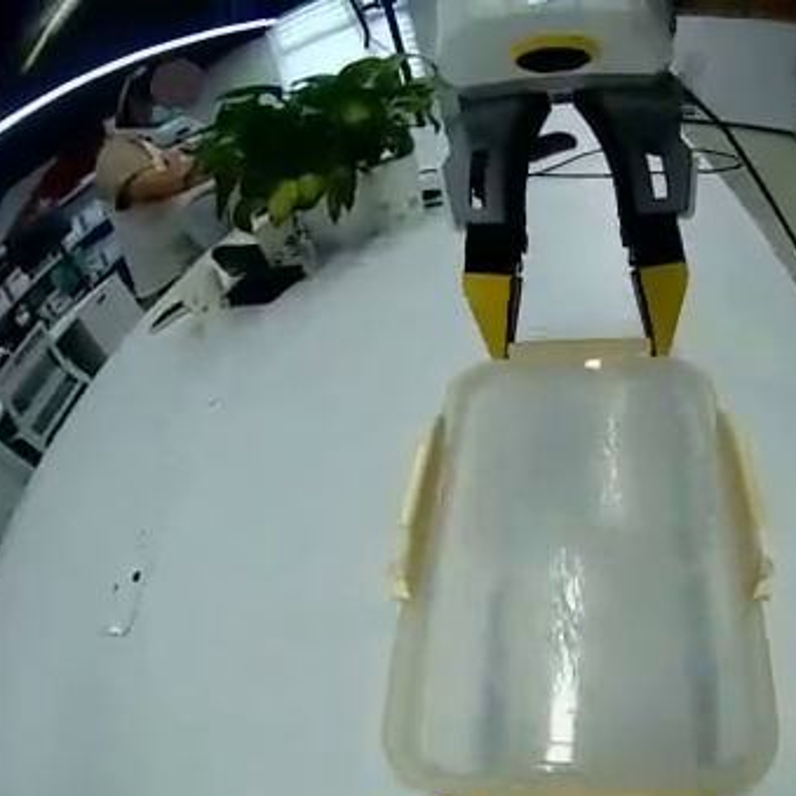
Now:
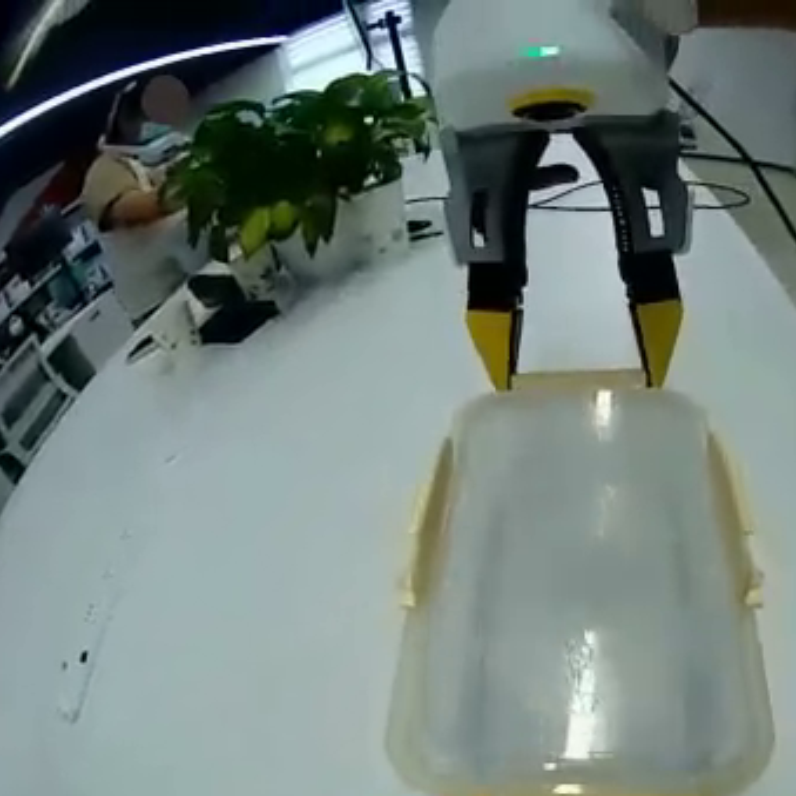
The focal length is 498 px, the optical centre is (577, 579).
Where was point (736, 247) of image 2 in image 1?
[730, 210]
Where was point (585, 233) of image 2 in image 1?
[587, 201]
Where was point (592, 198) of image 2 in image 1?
[593, 166]
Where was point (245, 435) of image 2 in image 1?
[286, 380]
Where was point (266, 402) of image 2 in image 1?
[303, 352]
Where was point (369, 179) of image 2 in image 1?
[385, 153]
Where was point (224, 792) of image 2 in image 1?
[280, 671]
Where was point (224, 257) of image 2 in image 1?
[247, 227]
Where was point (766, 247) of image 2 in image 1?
[767, 210]
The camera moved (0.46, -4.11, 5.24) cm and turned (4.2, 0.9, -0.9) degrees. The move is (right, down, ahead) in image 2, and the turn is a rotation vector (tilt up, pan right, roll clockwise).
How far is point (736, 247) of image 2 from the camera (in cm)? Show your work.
Match in image 1: (730, 210)
Lens distortion: too large to triangulate
Depth by eye ≈ 48.8 cm
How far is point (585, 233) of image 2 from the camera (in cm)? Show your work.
Match in image 1: (587, 201)
Lens distortion: too large to triangulate
Depth by eye ≈ 51.7 cm
